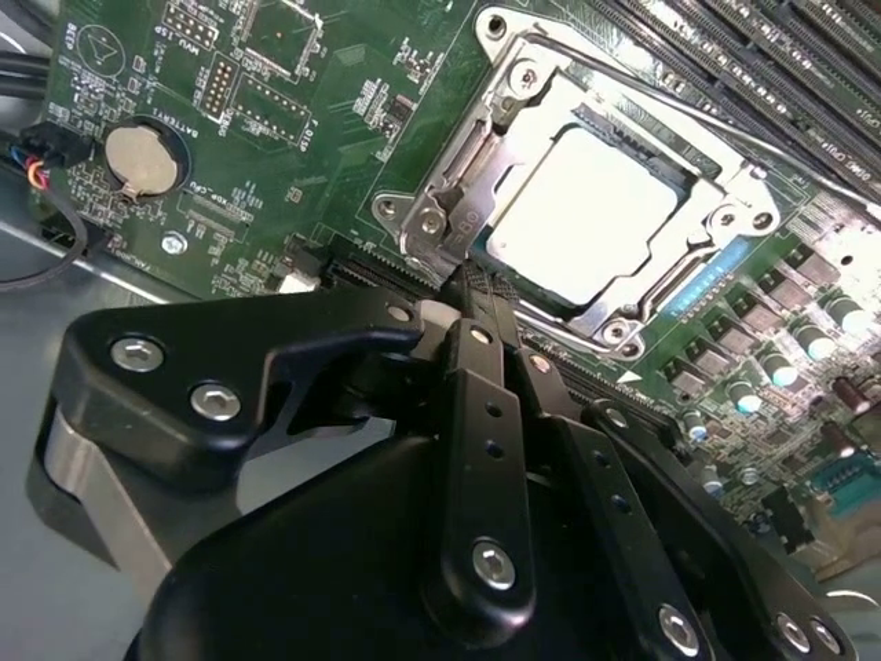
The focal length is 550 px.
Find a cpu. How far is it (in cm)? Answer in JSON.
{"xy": [585, 207], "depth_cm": 15.0}
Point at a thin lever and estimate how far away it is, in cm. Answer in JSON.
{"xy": [657, 95], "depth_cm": 13.9}
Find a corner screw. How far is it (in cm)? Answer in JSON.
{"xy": [430, 222], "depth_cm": 15.8}
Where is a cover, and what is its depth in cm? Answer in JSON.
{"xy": [512, 103], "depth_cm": 13.9}
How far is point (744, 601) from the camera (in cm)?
8.1
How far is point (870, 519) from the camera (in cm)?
20.0
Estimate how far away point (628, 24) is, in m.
0.130
